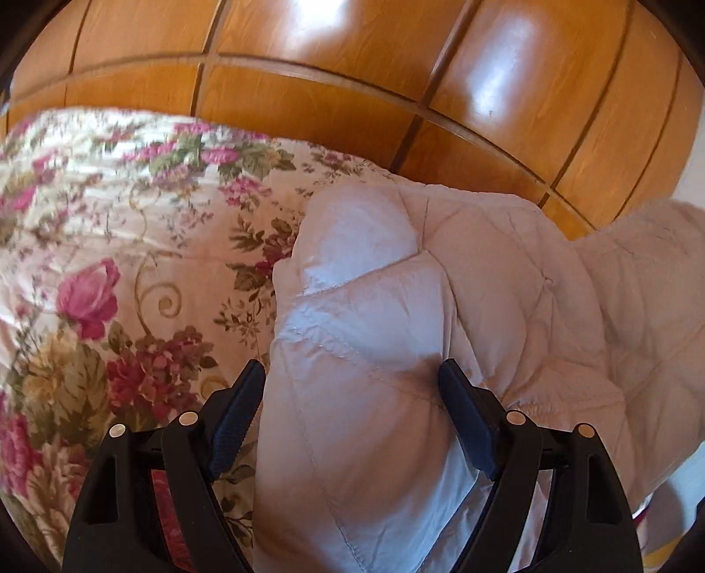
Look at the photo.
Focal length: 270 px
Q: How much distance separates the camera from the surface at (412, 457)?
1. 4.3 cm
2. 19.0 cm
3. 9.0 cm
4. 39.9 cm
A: 3
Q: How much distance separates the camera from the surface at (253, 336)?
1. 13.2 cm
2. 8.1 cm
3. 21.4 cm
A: 1
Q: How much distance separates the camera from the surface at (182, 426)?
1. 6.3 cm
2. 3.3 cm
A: 1
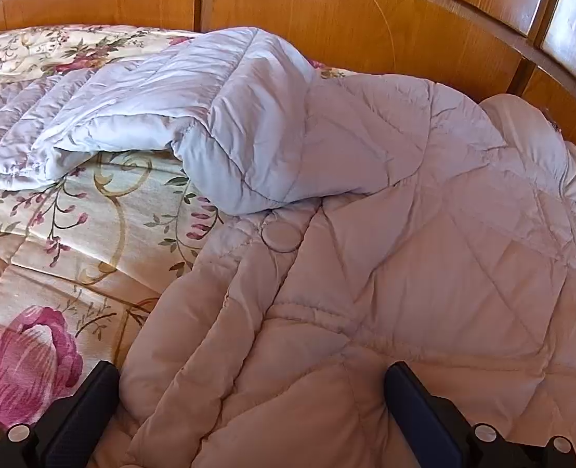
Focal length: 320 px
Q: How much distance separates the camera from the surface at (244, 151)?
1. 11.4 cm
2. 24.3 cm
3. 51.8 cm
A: 1
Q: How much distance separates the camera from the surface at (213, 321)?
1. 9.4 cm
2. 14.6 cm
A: 1
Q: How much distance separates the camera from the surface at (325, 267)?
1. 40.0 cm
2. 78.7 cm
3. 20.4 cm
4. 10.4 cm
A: 4
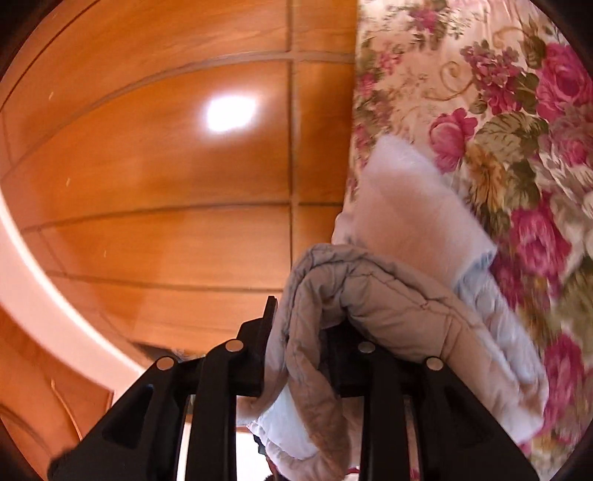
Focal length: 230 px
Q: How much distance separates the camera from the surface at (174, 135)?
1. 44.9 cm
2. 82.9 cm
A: 1
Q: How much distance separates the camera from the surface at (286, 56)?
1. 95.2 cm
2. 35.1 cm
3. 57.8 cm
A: 2
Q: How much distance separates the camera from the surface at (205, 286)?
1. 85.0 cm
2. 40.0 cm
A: 1
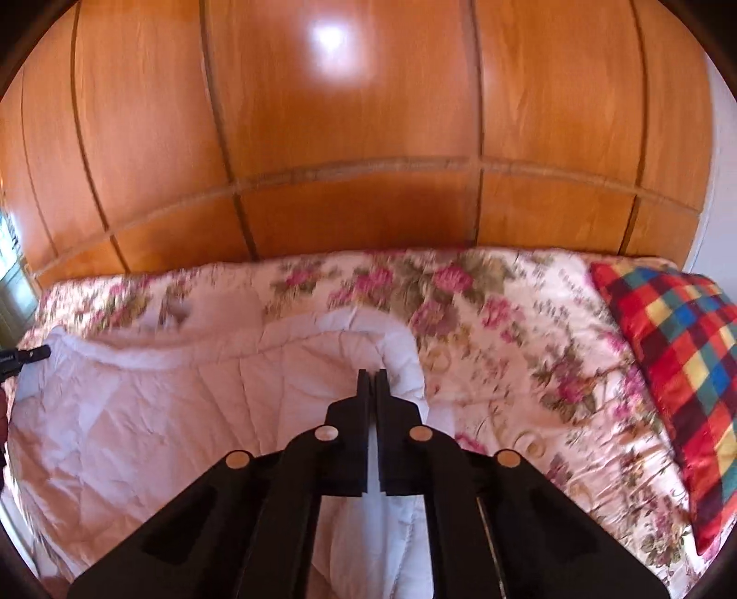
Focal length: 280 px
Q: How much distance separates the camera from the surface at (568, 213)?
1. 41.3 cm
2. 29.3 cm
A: 1
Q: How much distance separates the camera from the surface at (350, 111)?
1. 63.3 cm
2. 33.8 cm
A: 2
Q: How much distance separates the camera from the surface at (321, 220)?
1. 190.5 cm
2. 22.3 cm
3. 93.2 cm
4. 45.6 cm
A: 4
